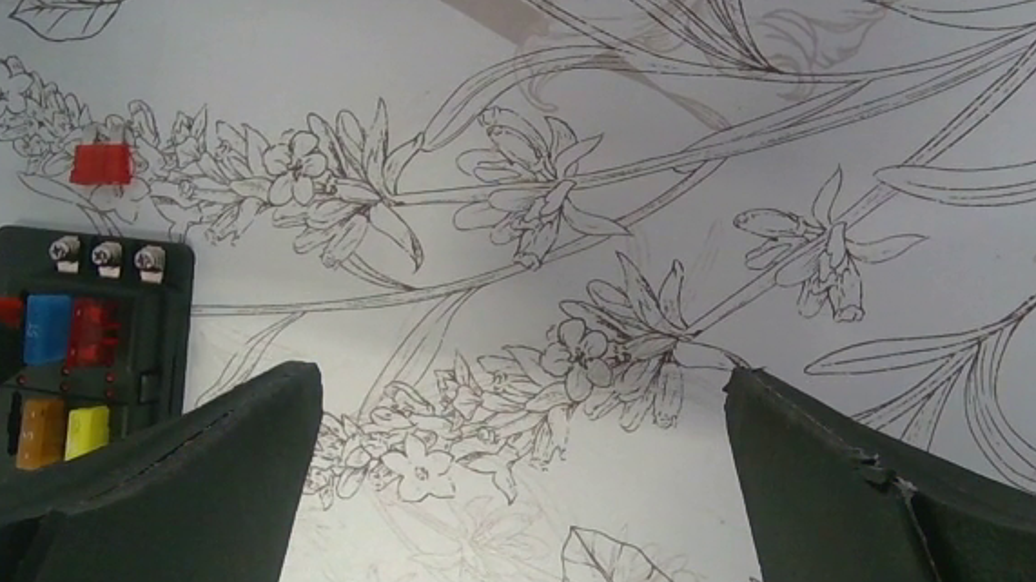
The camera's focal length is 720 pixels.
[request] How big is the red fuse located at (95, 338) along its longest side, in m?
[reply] 0.019
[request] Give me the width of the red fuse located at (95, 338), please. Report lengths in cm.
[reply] 1.3
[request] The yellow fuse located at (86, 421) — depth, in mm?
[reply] 195
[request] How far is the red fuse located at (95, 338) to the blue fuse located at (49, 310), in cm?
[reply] 1.4
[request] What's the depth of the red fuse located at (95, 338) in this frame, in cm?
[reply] 20.1
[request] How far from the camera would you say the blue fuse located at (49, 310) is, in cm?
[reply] 19.7
